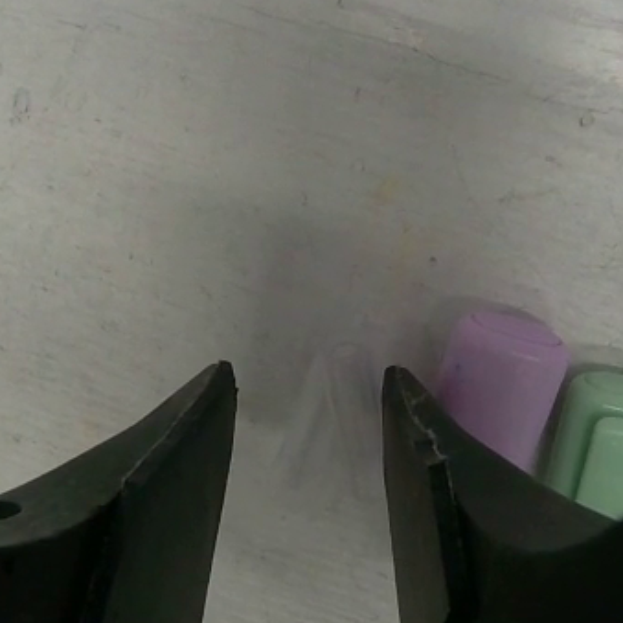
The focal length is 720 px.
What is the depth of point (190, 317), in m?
0.168
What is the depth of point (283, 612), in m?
0.188
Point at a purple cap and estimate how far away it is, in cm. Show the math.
Position in the image: (502, 375)
Opposite edges: (441, 364), (552, 402)
Span in pixels = √((552 − 441)² + (402 − 364)²) = 117 px
Actual span ≈ 2.4 cm
Distance from the camera = focal length × actual span / span in pixels = 720 × 2.4 / 117 = 14.8 cm
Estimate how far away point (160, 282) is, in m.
0.167
